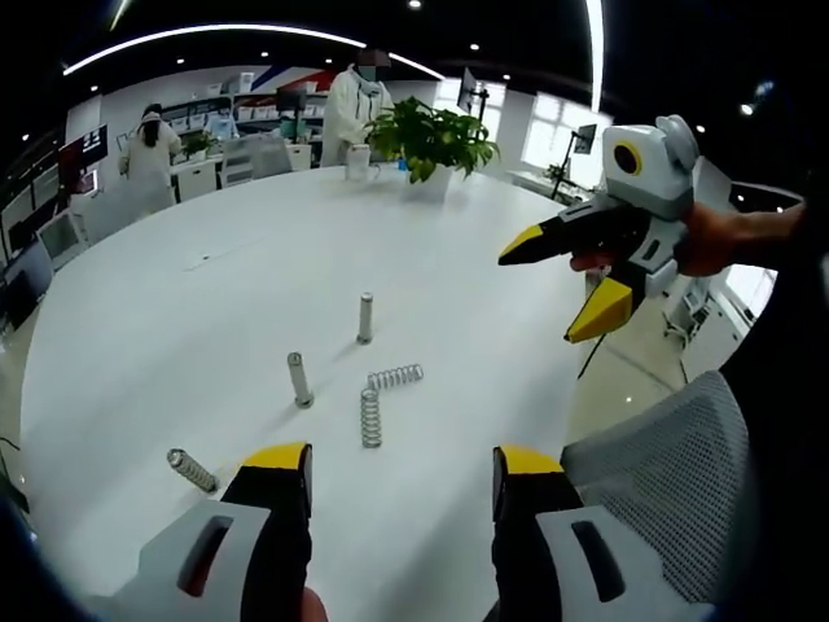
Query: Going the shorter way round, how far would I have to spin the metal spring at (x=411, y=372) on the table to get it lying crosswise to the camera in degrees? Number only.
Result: 23
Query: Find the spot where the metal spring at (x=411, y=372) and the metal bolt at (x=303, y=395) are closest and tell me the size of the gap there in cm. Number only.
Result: 5
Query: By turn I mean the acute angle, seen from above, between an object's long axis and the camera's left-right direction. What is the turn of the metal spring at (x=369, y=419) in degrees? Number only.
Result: 82
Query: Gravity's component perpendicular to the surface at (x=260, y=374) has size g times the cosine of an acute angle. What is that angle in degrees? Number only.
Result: 0
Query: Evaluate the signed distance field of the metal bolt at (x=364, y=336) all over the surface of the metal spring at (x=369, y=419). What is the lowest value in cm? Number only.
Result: 6
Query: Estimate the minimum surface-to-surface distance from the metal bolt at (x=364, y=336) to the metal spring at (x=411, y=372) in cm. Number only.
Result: 5
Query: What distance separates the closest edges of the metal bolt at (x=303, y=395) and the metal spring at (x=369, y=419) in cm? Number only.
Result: 4
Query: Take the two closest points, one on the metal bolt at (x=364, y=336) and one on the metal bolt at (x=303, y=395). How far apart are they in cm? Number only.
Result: 9
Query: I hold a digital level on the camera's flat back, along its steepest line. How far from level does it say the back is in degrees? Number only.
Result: 53
